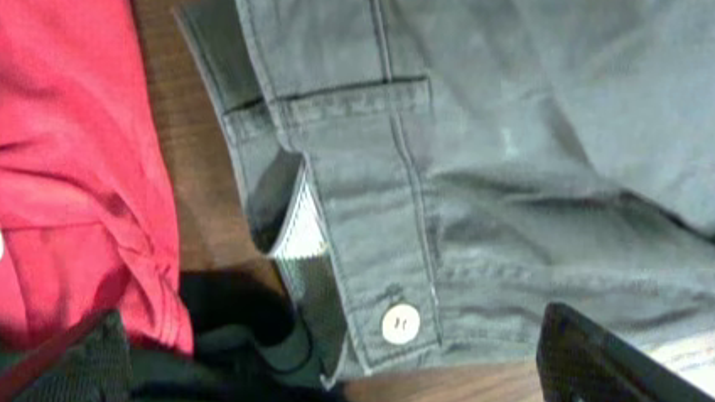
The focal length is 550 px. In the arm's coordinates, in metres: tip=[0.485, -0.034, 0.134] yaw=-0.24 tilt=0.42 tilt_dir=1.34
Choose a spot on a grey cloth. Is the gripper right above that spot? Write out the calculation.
Grey cloth: pixel (636, 190)
Where the gripper would land: (335, 221)
Gap right in the image ≈ 0.120 m
Gap up in the image ≈ 0.011 m
Image right, in the arm's axes = (cos(yaw), sin(yaw)) = (cos(-0.24), sin(-0.24)) = (0.971, -0.238)
Image up, in the arm's axes = (-sin(yaw), cos(yaw)) = (0.238, 0.971)
Move = gap right · image right + gap up · image up = 0.120 · (0.971, -0.238) + 0.011 · (0.238, 0.971) = (0.119, -0.018) m
New position = tip + move = (0.485, -0.034) + (0.119, -0.018) = (0.604, -0.052) m
Length of the move = √(0.119² + (-0.018)²) = 0.120 m
Lined up (within 0.02 m)? 0.120 ≥ 0.02, so no
